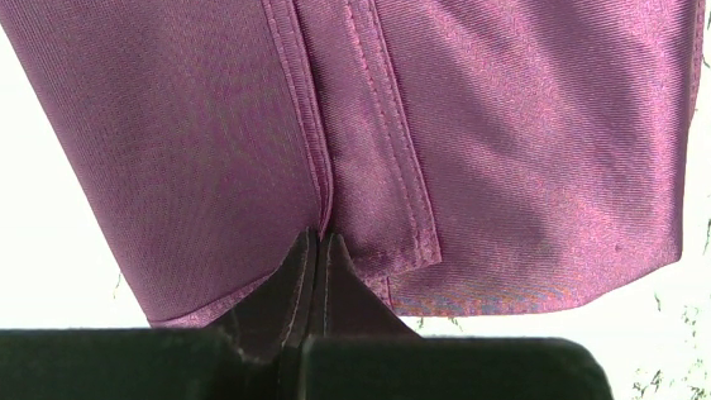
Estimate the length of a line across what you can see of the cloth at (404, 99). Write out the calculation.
Physical size ≈ 17.0 cm
Edges: (39, 99), (693, 99)
Apparent size = 693 - 39 = 654 px
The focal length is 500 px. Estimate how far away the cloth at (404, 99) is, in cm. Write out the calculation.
Depth = focal length * physical size / apparent size = 500 * 17.0 / 654 = 13.0 cm
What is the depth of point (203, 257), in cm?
15.0
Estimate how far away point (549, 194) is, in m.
0.13
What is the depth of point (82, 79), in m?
0.13
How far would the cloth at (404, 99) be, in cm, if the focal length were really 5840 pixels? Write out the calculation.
Depth = focal length * physical size / apparent size = 5840 * 17.0 / 654 = 151.8 cm
